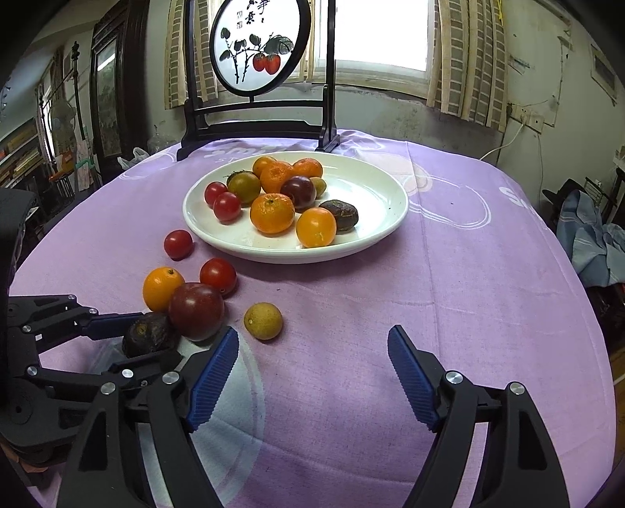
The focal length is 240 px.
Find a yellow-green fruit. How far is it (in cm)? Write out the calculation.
Pixel: (263, 318)
Opposite edges: (250, 334), (277, 307)
Size in pixels = sqrt((277 - 250)^2 + (334 - 307)^2) = 38 px
Real size: about 2.5 cm
Depth = focal length * real size / size in pixels = 240 * 2.5 / 38 = 15.8 cm
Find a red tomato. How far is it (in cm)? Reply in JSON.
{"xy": [218, 274], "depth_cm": 17.2}
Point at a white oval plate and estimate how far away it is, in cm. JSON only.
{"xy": [356, 182], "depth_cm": 31.3}
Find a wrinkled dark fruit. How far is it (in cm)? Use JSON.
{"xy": [152, 332], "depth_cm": 13.3}
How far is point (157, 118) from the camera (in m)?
1.109
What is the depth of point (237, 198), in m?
0.240
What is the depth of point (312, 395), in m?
0.131
